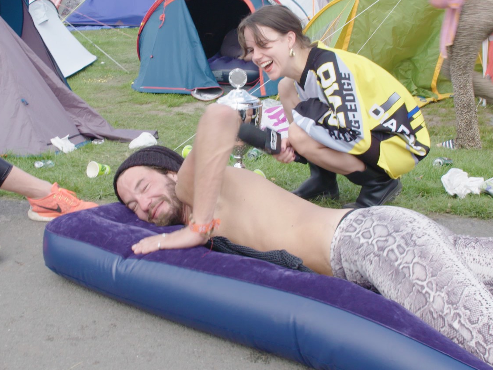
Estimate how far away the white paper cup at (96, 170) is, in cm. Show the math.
Opposite edges: (86, 169), (110, 169)
Real span ≈ 17.2 cm
Span in the image = 110 − 86 = 24 px
Focal length ≈ 600 px
Distance = focal length × real span / span in the image = 600 × 17.2 / 24 = 430.0 cm
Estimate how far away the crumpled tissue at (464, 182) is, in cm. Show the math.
Opposite edges: (441, 176), (481, 192)
Real span ≈ 27.0 cm
Span in the image = √((481 − 441)² + (192 − 176)²) = 43 px
Distance = focal length × real span / span in the image = 600 × 27.0 / 43 = 376.7 cm
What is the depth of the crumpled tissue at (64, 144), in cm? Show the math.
Opposite edges: (57, 136), (68, 153)
Real span ≈ 16.6 cm
Span in the image = √((68 − 57)² + (153 − 136)²) = 20 px
Distance = focal length × real span / span in the image = 600 × 16.6 / 20 = 498.0 cm
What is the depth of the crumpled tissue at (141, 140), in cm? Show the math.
Opposite edges: (128, 146), (156, 139)
Real span ≈ 24.9 cm
Span in the image = √((156 − 128)² + (146 − 139)²) = 29 px
Distance = focal length × real span / span in the image = 600 × 24.9 / 29 = 515.2 cm
